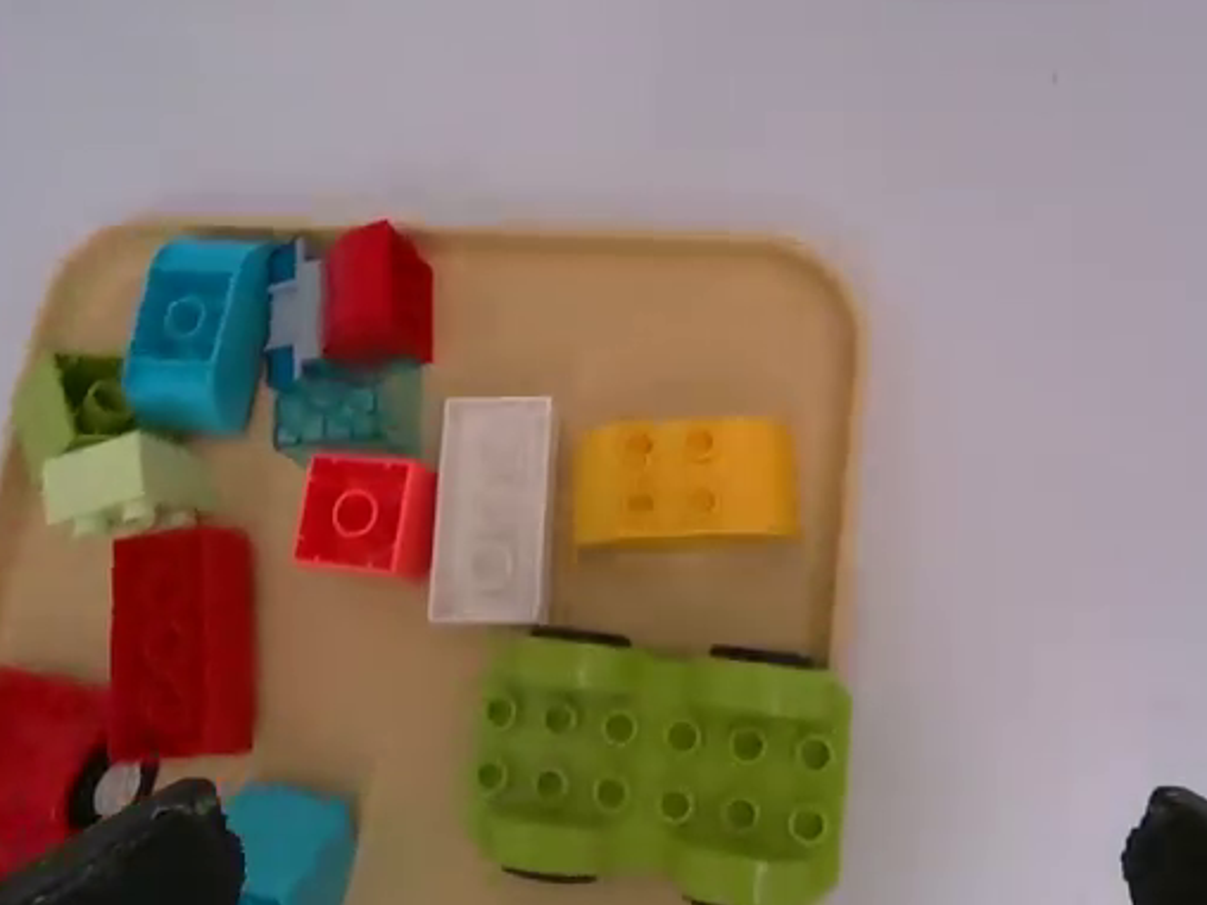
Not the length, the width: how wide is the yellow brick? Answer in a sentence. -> In reality, the yellow brick is 3.3 cm wide.
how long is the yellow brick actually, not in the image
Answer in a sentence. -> At full length, the yellow brick measures close to 6.1 cm.
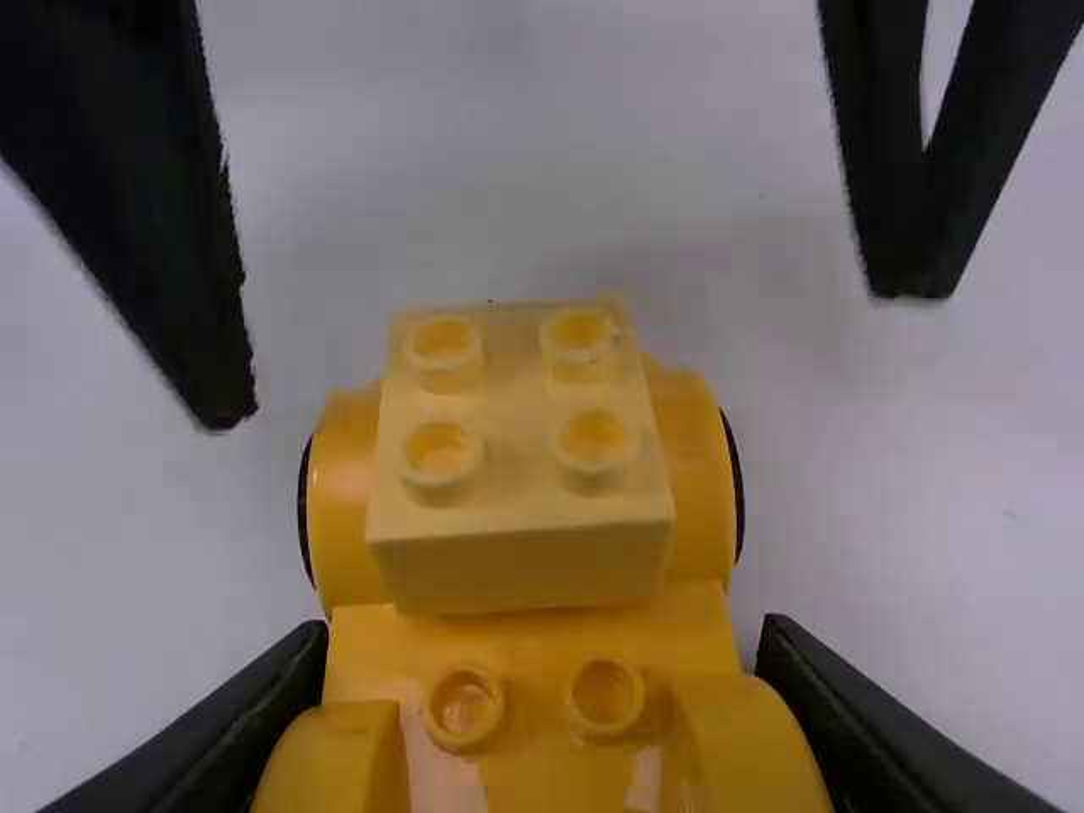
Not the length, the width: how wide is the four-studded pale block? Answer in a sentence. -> In reality, the four-studded pale block is 3.3 cm wide.
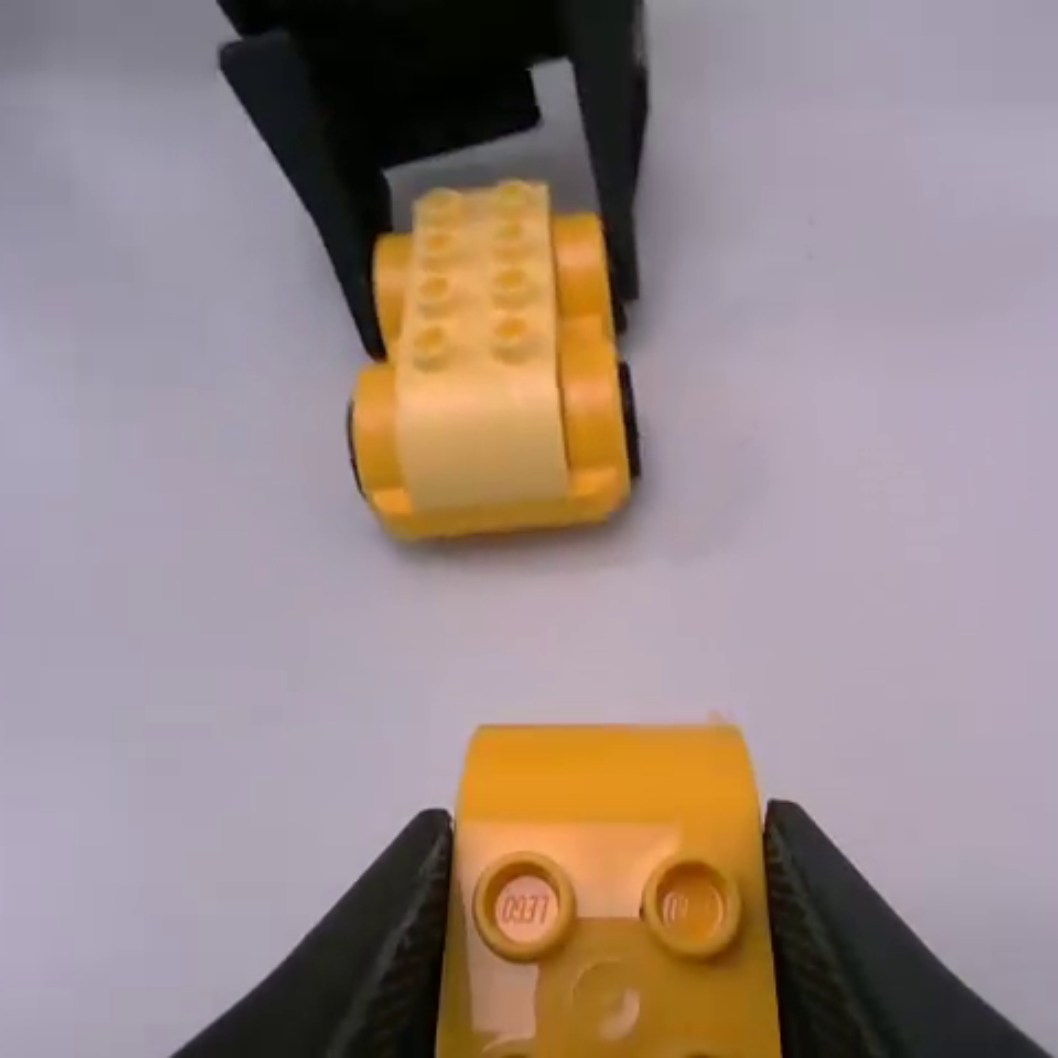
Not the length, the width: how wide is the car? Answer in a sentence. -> In reality, the car is 5.5 cm wide.
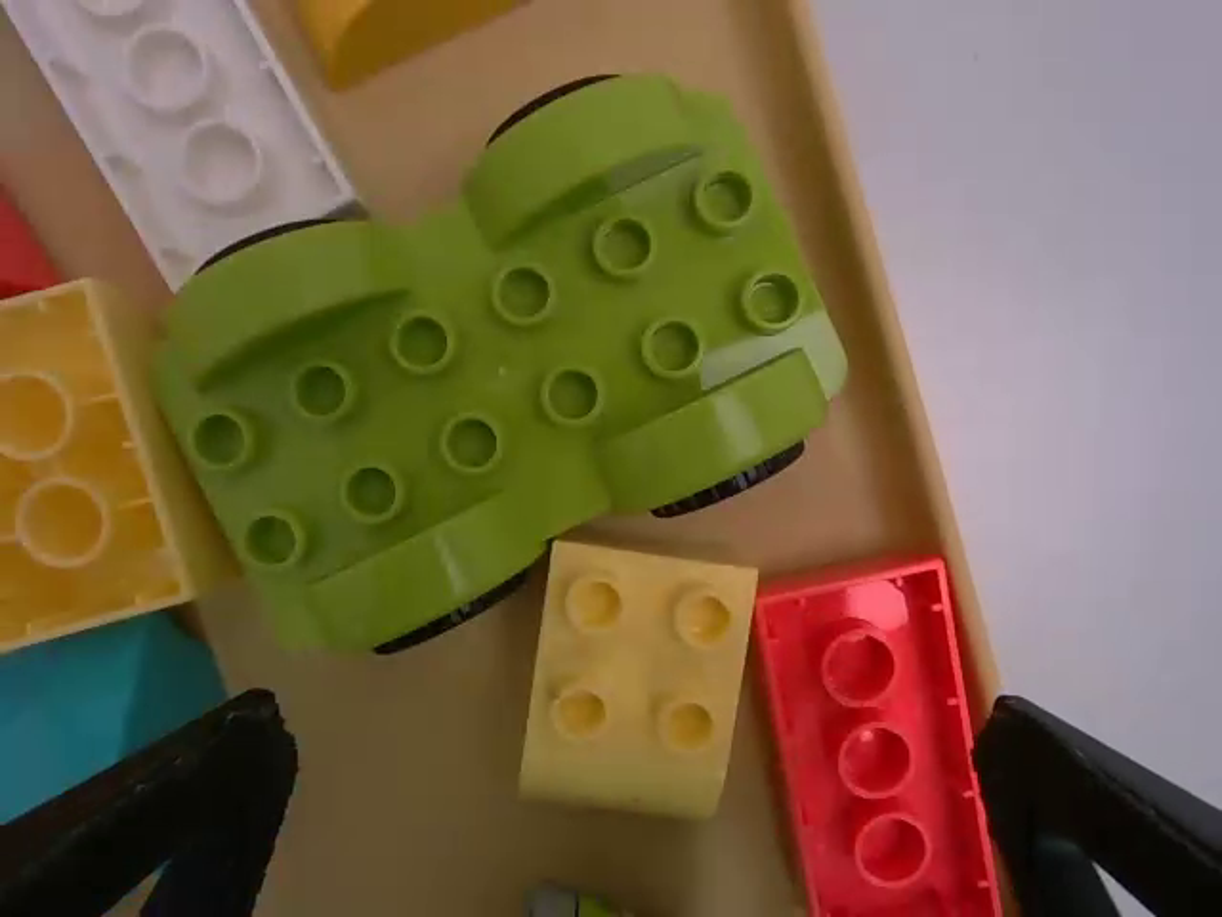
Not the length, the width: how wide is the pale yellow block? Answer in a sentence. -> In reality, the pale yellow block is 3.2 cm wide.
